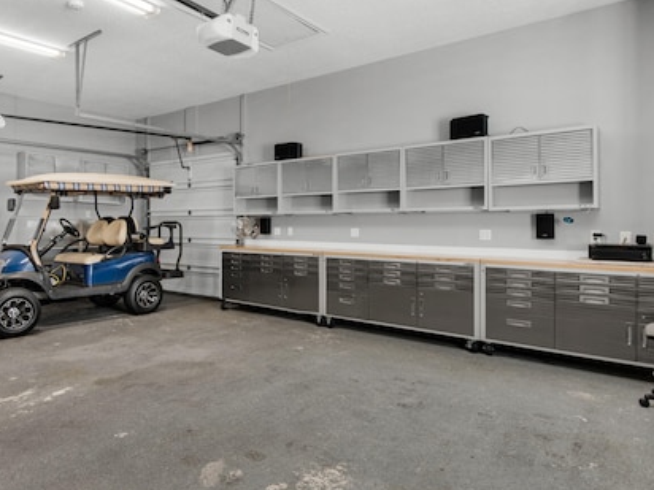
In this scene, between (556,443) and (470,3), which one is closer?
(556,443)

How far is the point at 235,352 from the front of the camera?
190 inches

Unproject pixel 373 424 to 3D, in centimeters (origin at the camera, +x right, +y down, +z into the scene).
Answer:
(30, 122, 327)

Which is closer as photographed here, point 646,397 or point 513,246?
point 646,397

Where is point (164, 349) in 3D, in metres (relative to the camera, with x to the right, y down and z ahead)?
(-1.77, 1.13, 4.84)

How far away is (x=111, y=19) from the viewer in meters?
4.44

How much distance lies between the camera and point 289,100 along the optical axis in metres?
7.16

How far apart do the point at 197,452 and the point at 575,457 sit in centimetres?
222

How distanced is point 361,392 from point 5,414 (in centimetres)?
267

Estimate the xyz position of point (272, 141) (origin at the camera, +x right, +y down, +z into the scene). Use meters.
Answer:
(-0.94, -1.72, 7.41)

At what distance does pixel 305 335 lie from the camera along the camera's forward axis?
18.7ft

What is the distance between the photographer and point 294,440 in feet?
9.79

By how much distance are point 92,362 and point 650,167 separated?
18.8 feet

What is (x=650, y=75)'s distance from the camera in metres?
4.75

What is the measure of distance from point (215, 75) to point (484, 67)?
12.1 ft

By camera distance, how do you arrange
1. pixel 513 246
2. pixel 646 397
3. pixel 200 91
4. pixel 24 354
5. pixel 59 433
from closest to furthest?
1. pixel 59 433
2. pixel 646 397
3. pixel 24 354
4. pixel 513 246
5. pixel 200 91

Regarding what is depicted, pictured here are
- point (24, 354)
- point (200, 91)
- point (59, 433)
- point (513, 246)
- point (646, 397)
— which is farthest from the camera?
point (200, 91)

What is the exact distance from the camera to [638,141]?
4809 mm

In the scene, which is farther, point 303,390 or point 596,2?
point 596,2

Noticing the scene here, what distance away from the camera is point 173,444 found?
2828 millimetres

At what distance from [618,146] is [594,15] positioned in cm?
141

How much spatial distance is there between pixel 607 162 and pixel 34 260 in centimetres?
667

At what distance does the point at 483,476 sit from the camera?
2688 millimetres
